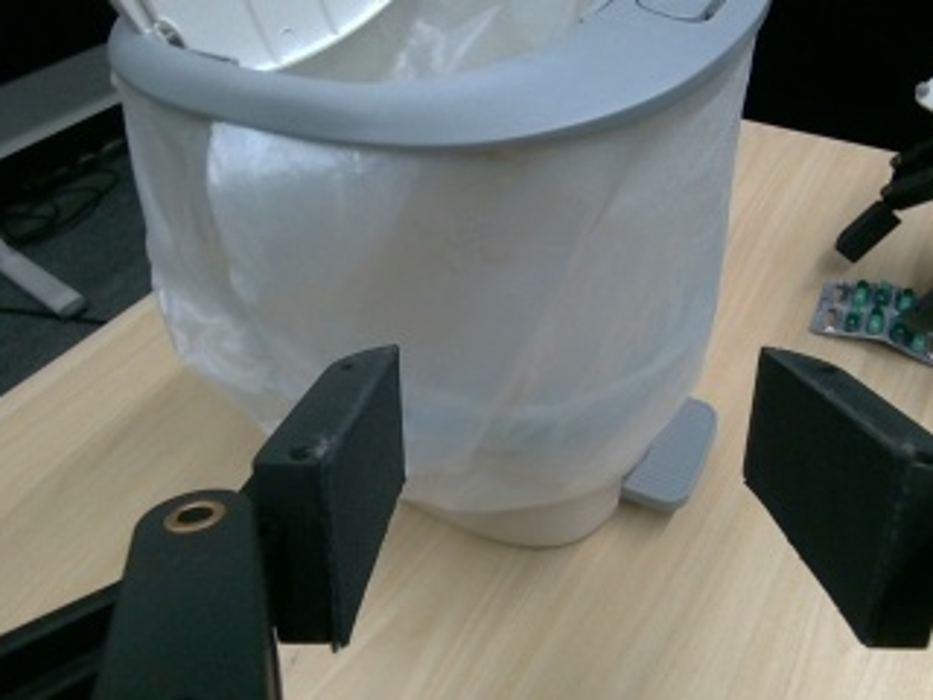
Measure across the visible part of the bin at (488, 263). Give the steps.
Real span ≈ 22.0 cm
Edge pixels: (153, 272), (721, 272)
Span in the image = 721 - 153 = 568 px
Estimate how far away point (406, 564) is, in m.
0.329
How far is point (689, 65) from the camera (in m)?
0.156
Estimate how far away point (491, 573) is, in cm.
32.2
